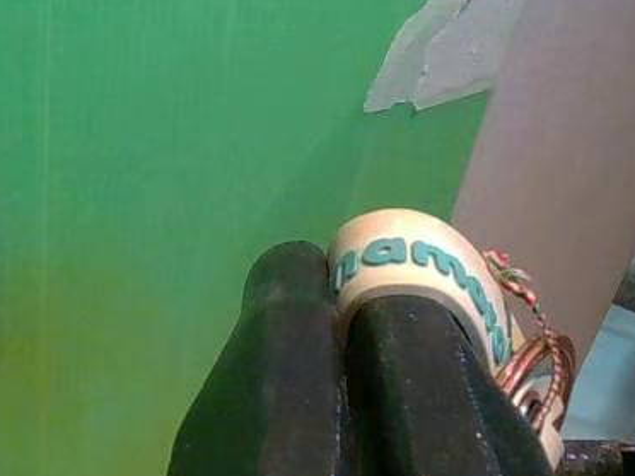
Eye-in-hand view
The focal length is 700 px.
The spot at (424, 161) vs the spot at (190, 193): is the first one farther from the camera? Yes
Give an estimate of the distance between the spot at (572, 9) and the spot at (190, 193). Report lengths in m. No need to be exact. 0.24 meters
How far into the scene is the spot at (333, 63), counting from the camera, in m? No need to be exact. 0.22 meters
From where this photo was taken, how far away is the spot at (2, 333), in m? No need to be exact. 0.17 meters
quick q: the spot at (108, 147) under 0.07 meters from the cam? No
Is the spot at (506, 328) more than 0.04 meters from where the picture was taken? Yes
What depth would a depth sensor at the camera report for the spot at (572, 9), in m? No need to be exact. 0.35 meters
